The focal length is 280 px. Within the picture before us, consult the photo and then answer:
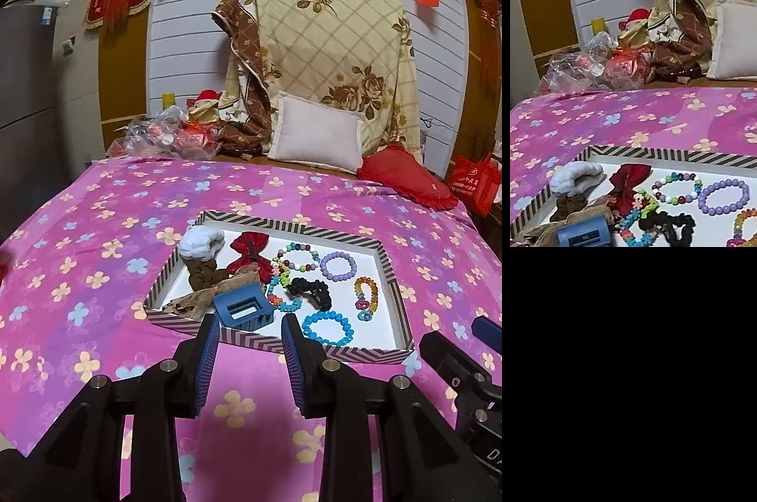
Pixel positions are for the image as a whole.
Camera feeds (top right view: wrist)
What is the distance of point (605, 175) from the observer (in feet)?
1.501

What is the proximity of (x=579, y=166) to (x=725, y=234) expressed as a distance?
0.226 m

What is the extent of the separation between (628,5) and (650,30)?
0.831 feet

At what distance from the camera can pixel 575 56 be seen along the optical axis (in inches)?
42.84

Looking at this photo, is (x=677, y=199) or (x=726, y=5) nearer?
(x=677, y=199)

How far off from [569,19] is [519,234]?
1.254 meters

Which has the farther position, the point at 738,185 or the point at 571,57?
the point at 571,57

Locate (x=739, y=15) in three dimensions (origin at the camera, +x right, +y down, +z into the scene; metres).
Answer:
(0.378, -0.430, 0.972)

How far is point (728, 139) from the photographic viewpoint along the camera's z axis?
1.598 feet

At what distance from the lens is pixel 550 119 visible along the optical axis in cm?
80.0

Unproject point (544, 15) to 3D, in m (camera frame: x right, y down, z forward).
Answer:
(-0.497, -0.601, 1.415)

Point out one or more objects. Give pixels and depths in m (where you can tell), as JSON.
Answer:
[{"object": "rainbow bracelet", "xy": [746, 236]}, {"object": "black scrunchie", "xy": [668, 227], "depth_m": 0.291}, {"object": "purple bracelet", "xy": [725, 197]}]

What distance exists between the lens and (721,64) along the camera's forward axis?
3.092ft

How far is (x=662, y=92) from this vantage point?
804 millimetres

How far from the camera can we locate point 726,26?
39.00 inches

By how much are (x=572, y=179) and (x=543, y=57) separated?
1.308m

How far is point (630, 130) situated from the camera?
2.001 feet

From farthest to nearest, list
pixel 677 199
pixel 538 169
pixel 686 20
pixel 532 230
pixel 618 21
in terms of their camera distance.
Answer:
pixel 618 21 > pixel 686 20 > pixel 538 169 > pixel 677 199 > pixel 532 230
